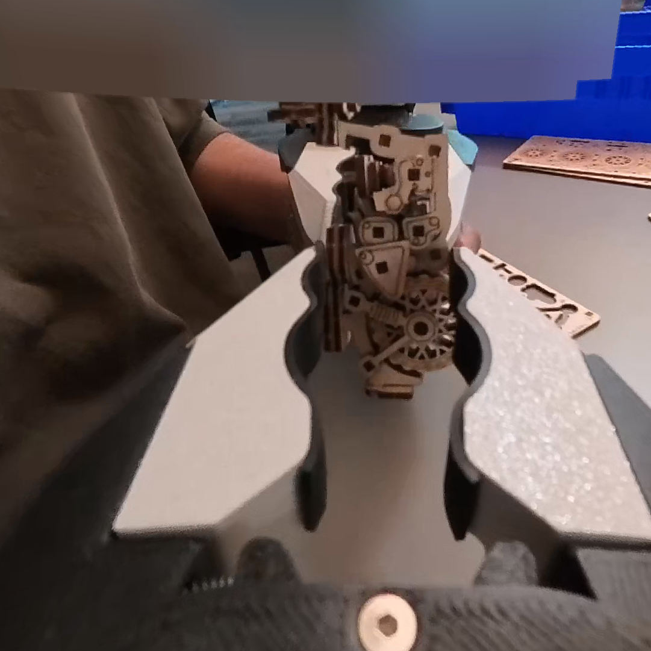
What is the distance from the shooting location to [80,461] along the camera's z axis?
0.256 ft

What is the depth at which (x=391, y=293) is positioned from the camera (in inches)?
5.87

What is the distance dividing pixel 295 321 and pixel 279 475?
37 millimetres

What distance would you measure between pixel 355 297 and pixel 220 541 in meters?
0.097

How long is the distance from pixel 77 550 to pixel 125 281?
19.4cm

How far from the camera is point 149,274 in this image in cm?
29.6

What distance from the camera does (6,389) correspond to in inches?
7.71

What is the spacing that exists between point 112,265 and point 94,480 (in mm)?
182

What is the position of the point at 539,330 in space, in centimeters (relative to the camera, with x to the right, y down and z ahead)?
(4.4, 0.0, 9.3)

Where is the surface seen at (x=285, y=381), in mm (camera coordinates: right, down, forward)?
(-6, 9, 88)

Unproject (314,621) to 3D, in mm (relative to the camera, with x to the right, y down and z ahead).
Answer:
(0, 30, 53)

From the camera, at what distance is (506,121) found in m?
0.551

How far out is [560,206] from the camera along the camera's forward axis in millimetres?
409

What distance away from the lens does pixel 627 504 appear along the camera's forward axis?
6.3cm

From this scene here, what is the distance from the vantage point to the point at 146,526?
69mm

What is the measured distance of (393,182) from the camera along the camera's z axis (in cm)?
13.6
